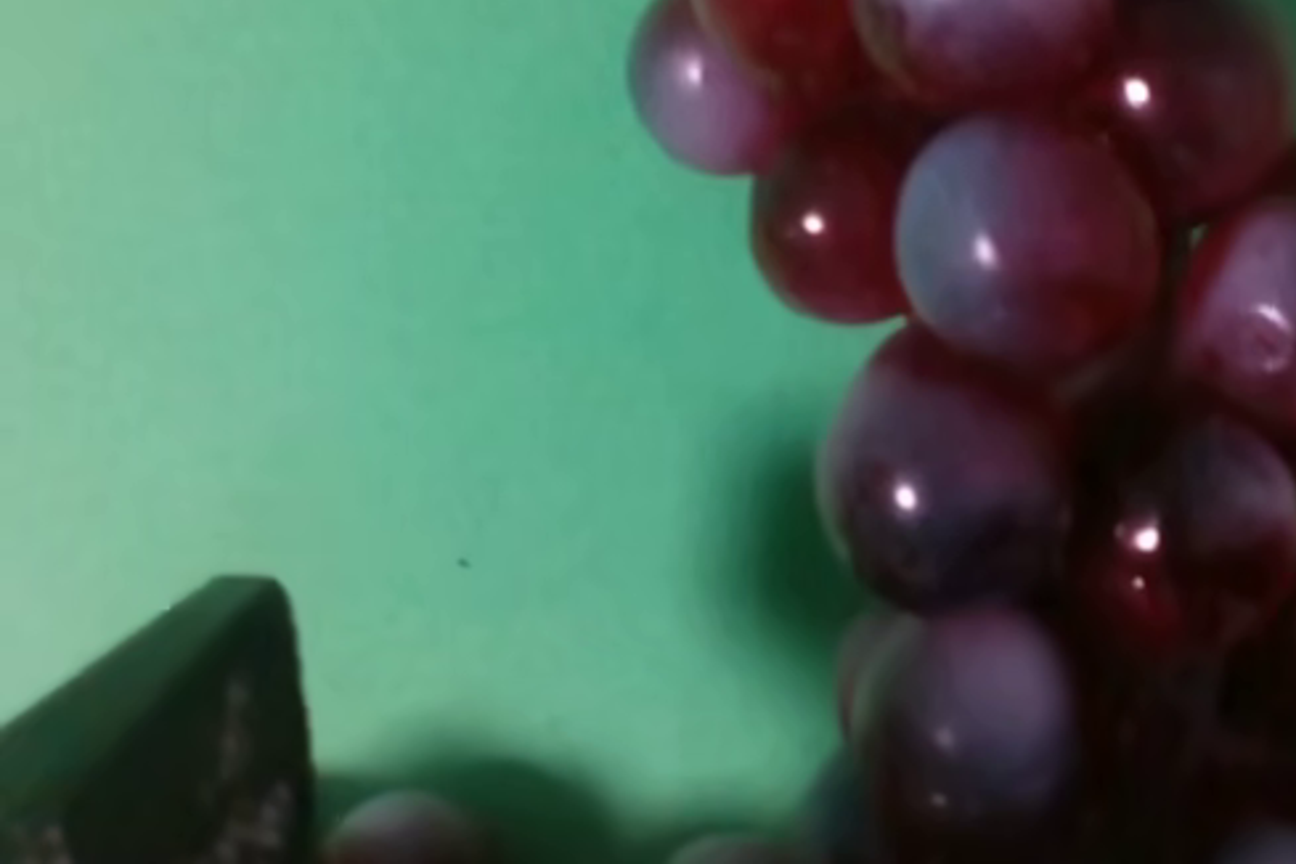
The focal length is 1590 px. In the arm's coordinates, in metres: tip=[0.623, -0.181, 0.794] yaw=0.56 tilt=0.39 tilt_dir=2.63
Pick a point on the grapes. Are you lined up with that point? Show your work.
Grapes: at (1024, 229)
Going straight down, the gripper lands at: (904, 648)
Gap right in the picture ≈ 0.009 m
Gap up in the picture ≈ 0.032 m
Picture right, in the arm's axes = (cos(yaw), sin(yaw)) = (cos(0.56), sin(0.56)) = (0.847, 0.531)
Picture up, in the arm's axes = (-sin(yaw), cos(yaw)) = (-0.531, 0.847)
Move = gap right × picture right + gap up × picture up = 0.009 × (0.847, 0.531) + 0.032 × (-0.531, 0.847) = (-0.009, 0.032) m
New position = tip + move = (0.623, -0.181) + (-0.009, 0.032) = (0.614, -0.149) m
Length of the move = √((-0.009)² + 0.032²) = 0.033 m
Lined up (within 0.02 m)? 0.033 ≥ 0.02, so no
